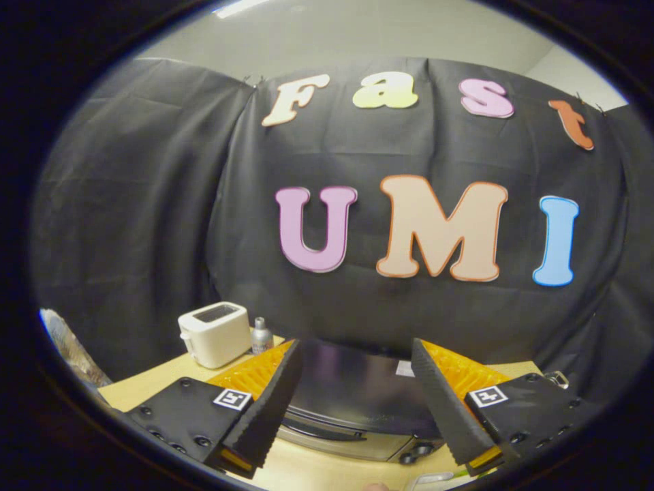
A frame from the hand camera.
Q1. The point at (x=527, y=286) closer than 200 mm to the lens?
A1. No

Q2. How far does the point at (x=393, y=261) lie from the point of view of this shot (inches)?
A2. 23.4 in

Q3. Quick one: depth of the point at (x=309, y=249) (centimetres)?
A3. 70.5 cm

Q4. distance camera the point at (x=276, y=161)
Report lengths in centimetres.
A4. 76.3 cm

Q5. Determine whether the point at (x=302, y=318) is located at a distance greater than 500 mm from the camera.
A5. Yes

